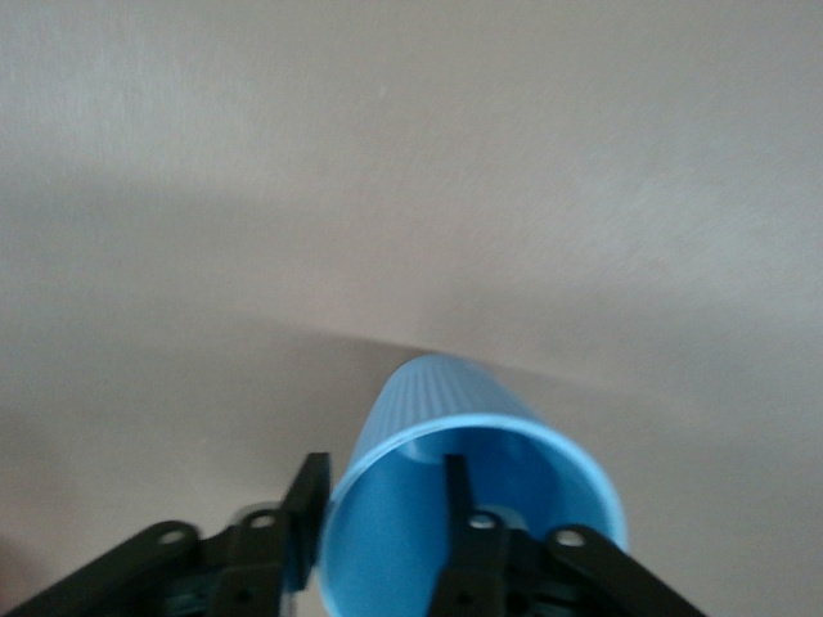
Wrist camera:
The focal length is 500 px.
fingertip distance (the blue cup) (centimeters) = 1.3
